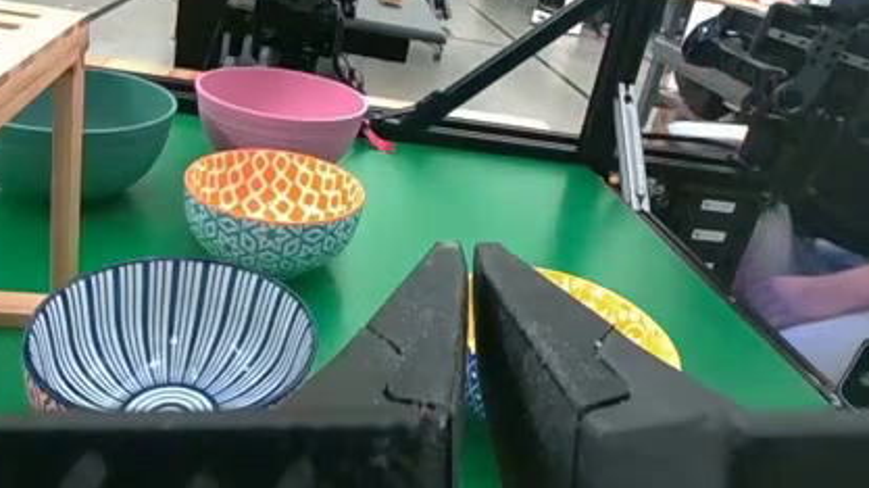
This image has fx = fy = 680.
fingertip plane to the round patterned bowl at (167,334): 18.4 centimeters
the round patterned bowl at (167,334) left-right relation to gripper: left
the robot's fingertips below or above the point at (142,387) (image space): above
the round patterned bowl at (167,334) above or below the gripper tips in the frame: below
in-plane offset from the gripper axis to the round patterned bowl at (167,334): 12.9 centimeters to the left / 14.2 centimeters down
